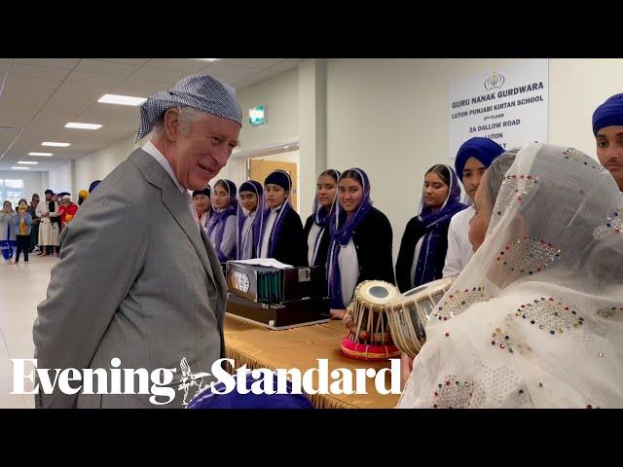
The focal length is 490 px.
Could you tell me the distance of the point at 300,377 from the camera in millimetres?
1628

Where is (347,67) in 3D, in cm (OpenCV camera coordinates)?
(40, -189, 559)

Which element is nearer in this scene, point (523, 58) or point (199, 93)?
point (199, 93)

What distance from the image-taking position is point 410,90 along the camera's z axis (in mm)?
4836

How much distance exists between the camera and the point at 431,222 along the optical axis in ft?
10.1

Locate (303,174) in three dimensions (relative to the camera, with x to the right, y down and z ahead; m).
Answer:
(-0.10, -0.74, 6.14)

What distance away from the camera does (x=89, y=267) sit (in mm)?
1074

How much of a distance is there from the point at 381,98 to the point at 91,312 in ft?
14.9

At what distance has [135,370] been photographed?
1.13 metres

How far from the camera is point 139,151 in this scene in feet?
4.15

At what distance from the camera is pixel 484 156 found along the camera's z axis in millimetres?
2484

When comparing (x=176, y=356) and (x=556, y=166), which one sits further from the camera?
(x=176, y=356)

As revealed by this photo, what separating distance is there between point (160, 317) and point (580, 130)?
10.9 feet

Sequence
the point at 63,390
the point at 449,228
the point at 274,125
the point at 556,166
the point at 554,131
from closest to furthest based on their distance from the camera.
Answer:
the point at 556,166 < the point at 63,390 < the point at 449,228 < the point at 554,131 < the point at 274,125

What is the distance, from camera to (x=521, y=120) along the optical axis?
152 inches

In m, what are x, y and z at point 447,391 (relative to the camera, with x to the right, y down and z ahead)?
(0.24, 0.28, 0.86)

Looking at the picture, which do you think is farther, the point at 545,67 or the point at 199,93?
the point at 545,67

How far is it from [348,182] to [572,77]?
5.98 ft

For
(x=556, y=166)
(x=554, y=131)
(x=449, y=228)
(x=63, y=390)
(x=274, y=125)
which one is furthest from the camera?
(x=274, y=125)

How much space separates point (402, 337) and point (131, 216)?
923 mm

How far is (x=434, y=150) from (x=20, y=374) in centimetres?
388

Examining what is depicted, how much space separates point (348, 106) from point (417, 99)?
3.36ft

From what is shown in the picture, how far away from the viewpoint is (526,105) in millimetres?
3816
